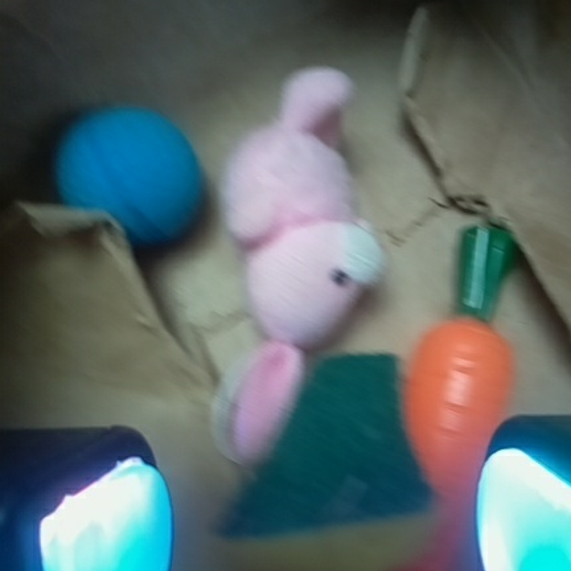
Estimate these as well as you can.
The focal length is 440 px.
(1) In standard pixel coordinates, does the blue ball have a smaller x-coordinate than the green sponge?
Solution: yes
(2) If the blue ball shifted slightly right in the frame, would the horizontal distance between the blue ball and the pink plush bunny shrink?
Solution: yes
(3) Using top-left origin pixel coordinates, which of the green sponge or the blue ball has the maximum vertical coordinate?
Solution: the green sponge
